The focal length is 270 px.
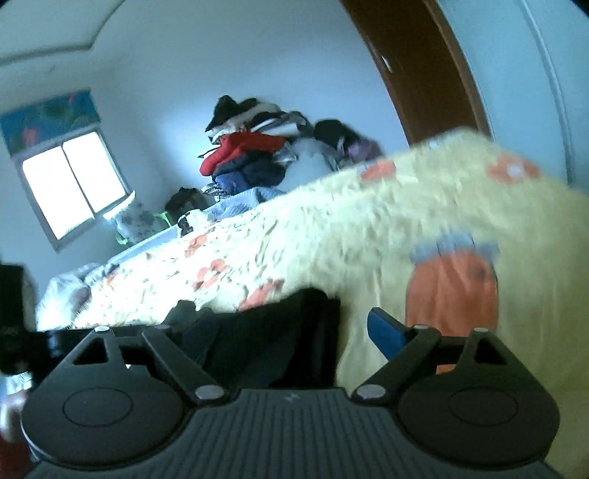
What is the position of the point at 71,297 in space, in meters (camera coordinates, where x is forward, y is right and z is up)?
(1.068, -1.146, -0.262)

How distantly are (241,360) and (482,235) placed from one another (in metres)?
0.28

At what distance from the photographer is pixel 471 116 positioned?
71.05 inches

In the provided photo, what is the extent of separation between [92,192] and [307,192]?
2.67 meters

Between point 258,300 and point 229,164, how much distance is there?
5.836 ft

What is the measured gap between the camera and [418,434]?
0.132ft

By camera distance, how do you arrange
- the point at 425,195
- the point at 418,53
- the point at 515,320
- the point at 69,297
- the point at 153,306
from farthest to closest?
the point at 418,53 → the point at 69,297 → the point at 153,306 → the point at 425,195 → the point at 515,320

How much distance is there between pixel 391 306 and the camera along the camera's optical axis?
0.798ft

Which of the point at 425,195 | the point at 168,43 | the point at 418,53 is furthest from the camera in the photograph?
the point at 168,43

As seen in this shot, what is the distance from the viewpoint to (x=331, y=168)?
2.05 metres

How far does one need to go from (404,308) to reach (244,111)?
2350 millimetres

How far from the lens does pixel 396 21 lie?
63.20 inches

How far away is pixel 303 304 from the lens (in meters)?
0.27

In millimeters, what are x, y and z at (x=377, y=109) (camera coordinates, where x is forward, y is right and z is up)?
(2131, 754, 1213)

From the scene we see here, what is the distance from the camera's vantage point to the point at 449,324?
7.50 inches

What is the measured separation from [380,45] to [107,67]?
314.5 centimetres

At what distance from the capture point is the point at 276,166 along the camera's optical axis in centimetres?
204.6

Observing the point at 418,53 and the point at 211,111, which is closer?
the point at 418,53

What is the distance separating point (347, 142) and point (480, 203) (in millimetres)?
2047

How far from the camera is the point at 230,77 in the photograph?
7.459 feet

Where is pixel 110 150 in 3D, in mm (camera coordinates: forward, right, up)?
(2495, -2081, 1106)

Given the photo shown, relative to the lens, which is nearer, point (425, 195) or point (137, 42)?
point (425, 195)

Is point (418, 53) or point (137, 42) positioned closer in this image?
point (418, 53)
